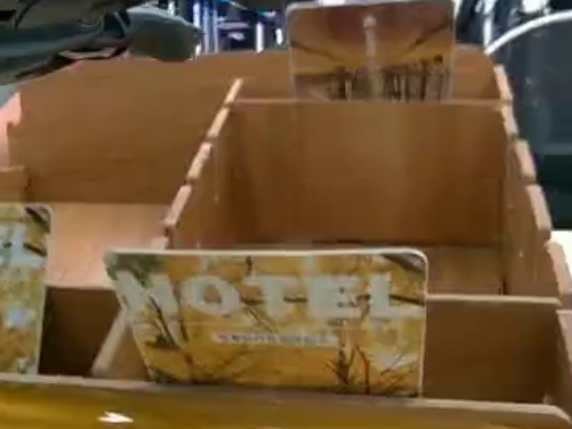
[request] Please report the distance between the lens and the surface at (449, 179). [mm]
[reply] 249
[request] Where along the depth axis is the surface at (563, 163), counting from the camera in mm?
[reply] 1590
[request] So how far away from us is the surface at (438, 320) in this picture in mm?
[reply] 149
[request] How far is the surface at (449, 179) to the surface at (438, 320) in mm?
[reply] 109
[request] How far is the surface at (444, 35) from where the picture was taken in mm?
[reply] 232
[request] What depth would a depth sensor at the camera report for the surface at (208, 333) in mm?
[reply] 127
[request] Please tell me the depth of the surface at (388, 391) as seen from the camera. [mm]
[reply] 132
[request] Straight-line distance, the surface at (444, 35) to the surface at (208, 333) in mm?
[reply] 148
